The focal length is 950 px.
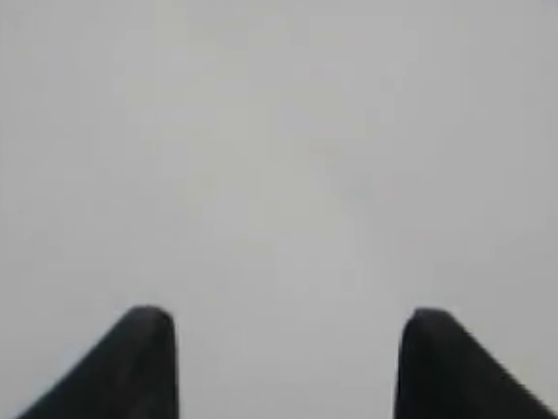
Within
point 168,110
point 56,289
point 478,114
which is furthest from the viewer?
point 478,114

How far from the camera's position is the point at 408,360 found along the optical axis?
11.1 centimetres

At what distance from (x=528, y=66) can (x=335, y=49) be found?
0.111 m

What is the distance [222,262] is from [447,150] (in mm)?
133

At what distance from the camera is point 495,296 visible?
1.376 feet

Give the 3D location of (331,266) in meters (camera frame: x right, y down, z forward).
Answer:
(0.022, 0.024, 0.400)

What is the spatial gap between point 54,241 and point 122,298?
0.035 metres

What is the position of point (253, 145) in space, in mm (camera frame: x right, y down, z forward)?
(-12, -29, 418)

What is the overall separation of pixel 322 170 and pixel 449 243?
66 mm

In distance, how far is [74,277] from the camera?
36.3cm

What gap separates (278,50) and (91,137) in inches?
4.17

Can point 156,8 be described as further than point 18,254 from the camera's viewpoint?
Yes

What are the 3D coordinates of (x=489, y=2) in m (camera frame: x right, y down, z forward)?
(0.116, -0.114, 0.517)

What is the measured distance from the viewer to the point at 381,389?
37.9 centimetres

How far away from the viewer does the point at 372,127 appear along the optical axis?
445 mm

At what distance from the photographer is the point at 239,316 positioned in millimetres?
375

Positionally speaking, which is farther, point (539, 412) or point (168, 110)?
point (168, 110)

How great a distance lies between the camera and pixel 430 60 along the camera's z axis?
47.9 centimetres

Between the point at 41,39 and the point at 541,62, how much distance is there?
26.1cm

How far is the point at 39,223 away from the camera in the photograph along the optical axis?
1.219ft

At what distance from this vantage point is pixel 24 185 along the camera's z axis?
0.379 metres

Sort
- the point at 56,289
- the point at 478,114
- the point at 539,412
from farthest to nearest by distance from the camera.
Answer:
the point at 478,114, the point at 56,289, the point at 539,412
